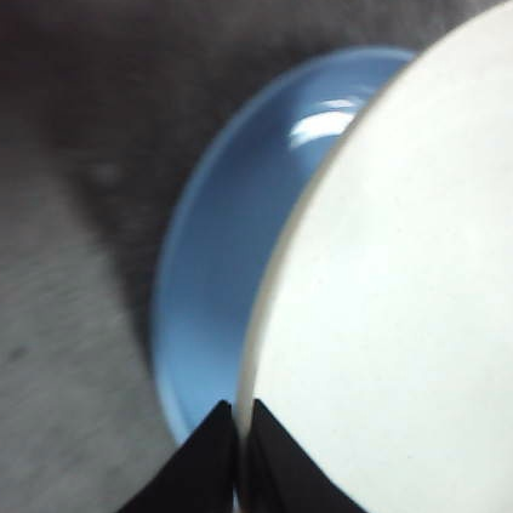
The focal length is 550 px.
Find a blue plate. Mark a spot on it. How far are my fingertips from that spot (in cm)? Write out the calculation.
Where the fingertips would meet: pixel (246, 416), depth ≈ 12.3 cm
Blue plate: pixel (233, 246), depth ≈ 22.2 cm
Forward = object depth - fingertip depth = 22.2 - 12.3 = 9.9 cm
Right of the fingertips ≈ -0.4 cm
Down from the fingertips ≈ -4.5 cm
Straight-line distance = sqrt(forward^2 + right^2 + down^2) = sqrt(9.9^2 + (-0.4)^2 + (-4.5)^2) = 10.9 cm
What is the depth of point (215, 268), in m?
0.219
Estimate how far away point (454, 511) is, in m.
0.180
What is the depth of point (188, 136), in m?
0.212
